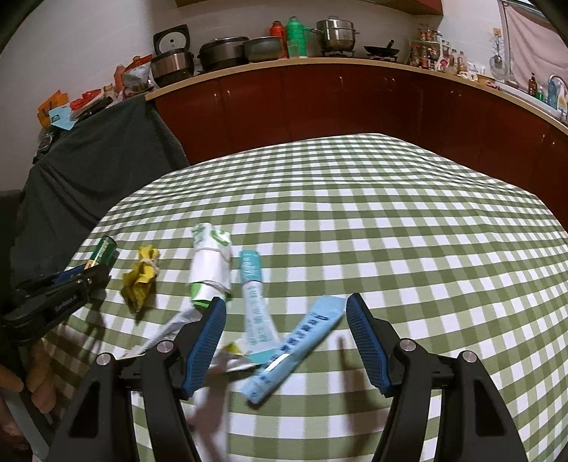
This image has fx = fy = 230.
In three-dimensional space, how far apart are the spot at (x=239, y=237) and the spot at (x=128, y=140), in mm? Tell me briefly.
The distance is about 1199 mm.
What distance separates the spot at (x=214, y=407) from the camera, in mm? Tell me briefly.
It's roughly 103 mm from the lens.
From where this photo was taken, how far away is the spot at (x=209, y=101), in mm? Tell me briefly.
1013 mm from the camera.
